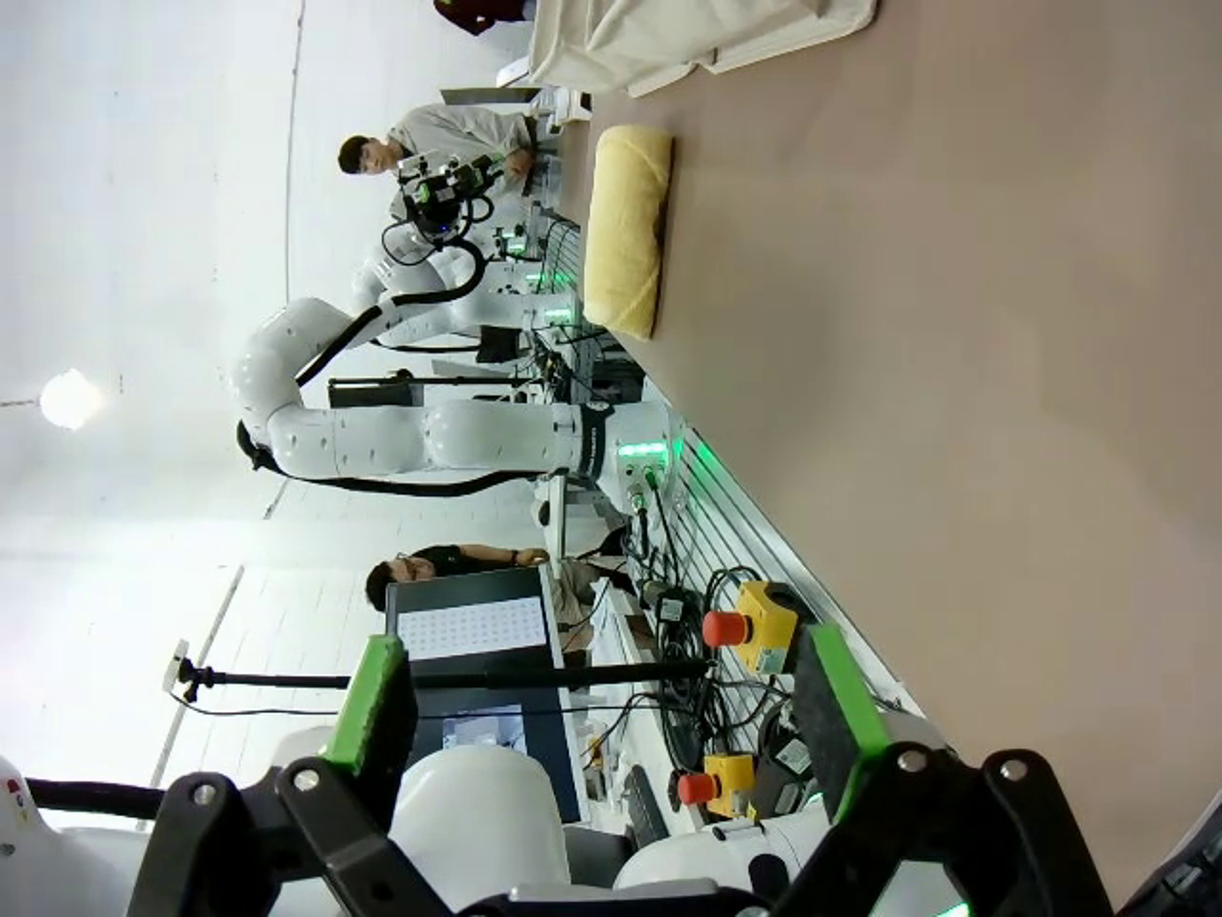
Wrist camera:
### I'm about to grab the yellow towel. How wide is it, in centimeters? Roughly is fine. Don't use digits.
Eight centimetres.

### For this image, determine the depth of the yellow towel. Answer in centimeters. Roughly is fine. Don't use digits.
Sixty-seven centimetres.

